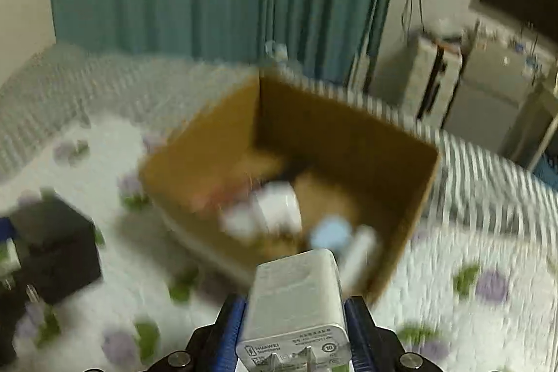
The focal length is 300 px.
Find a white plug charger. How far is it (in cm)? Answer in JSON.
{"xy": [294, 329], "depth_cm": 9.2}
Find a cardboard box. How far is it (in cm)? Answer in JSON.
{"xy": [370, 172], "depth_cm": 34.3}
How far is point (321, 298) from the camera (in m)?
0.103
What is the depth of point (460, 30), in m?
1.224
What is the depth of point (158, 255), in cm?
30.3
